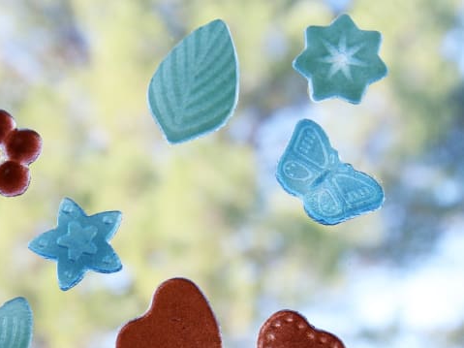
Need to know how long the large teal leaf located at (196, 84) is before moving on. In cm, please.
5.0 centimetres

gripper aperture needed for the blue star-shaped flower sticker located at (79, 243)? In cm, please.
3.1 centimetres

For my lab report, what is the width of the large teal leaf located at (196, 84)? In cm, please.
3.2 centimetres

